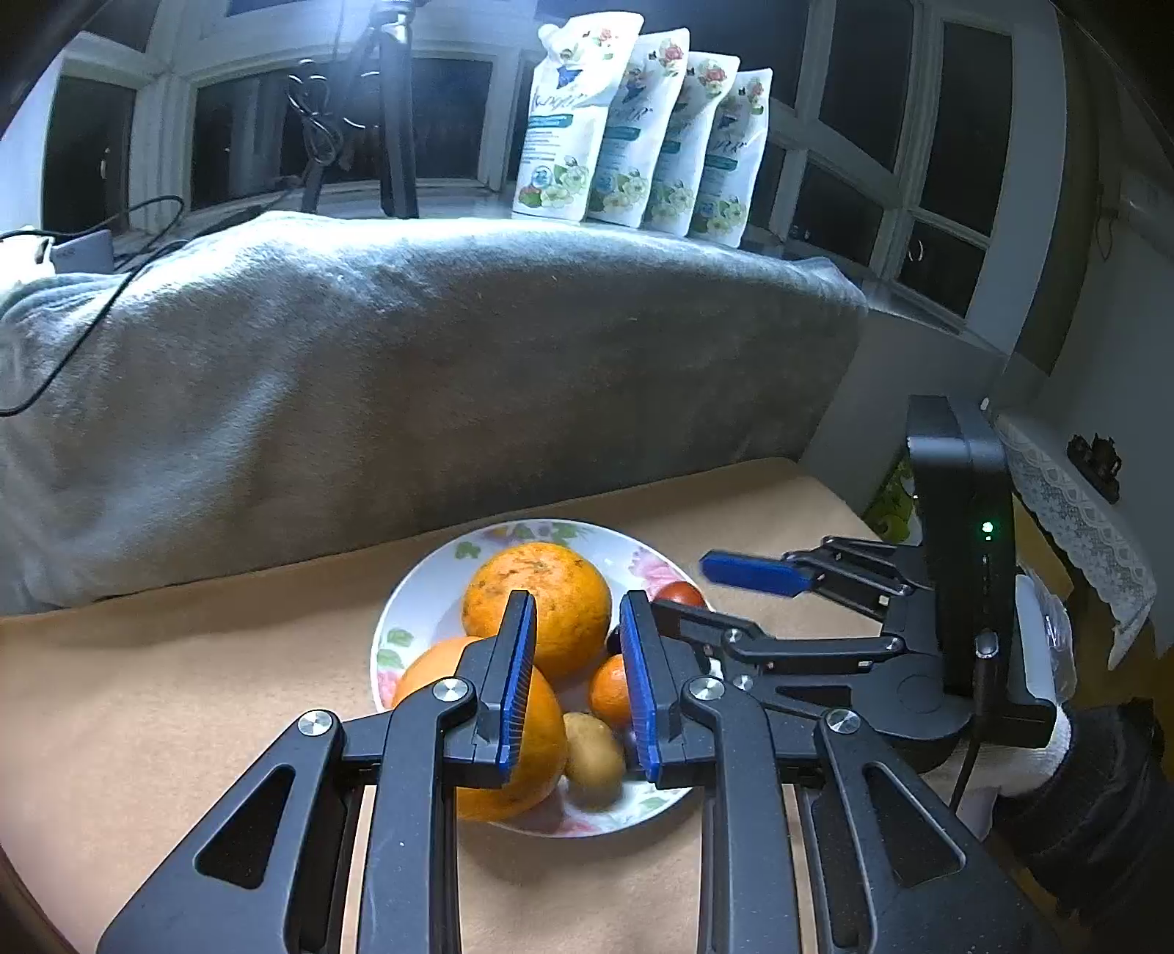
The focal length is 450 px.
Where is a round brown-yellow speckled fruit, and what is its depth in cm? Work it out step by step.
Pixel: (572, 597)
Opposite edges: (478, 569), (604, 638)
Size in pixels = sqrt((604 - 478)**2 + (638 - 569)**2) = 144 px
Real size ~ 6.8 cm
Distance = focal length * real size / size in pixels = 450 * 6.8 / 144 = 21.2 cm
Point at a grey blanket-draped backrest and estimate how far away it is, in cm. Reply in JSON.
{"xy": [299, 385], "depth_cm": 16.8}
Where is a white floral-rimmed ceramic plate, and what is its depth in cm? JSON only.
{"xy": [422, 614], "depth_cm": 21.7}
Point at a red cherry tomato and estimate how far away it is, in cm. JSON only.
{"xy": [679, 588], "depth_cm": 22.4}
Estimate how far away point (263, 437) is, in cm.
16.9
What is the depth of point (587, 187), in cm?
33.1
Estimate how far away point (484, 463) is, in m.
0.253
